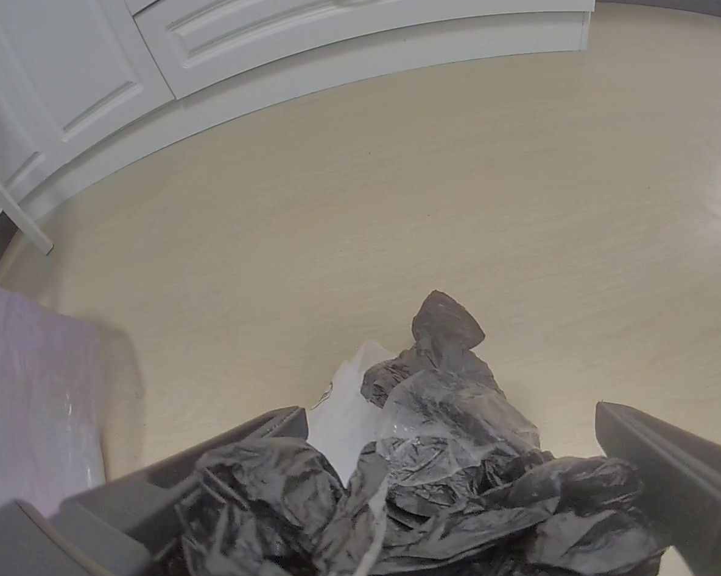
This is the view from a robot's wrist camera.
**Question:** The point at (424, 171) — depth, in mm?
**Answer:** 317 mm.

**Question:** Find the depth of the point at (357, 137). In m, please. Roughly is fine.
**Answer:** 0.40 m.

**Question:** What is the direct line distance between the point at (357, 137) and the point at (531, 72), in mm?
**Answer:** 310 mm.

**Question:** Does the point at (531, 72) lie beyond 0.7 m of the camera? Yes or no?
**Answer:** No.

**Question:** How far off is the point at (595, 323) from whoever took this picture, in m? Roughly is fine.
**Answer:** 0.18 m.

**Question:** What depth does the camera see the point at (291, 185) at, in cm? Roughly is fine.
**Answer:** 38 cm.

